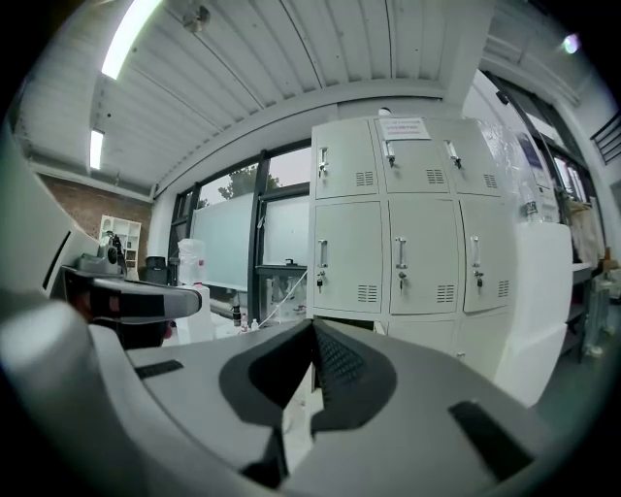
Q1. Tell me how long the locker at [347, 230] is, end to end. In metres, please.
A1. about 0.412 m

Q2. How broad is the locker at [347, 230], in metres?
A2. about 0.252 m

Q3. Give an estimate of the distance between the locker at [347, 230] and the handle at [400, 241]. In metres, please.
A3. about 0.198 m

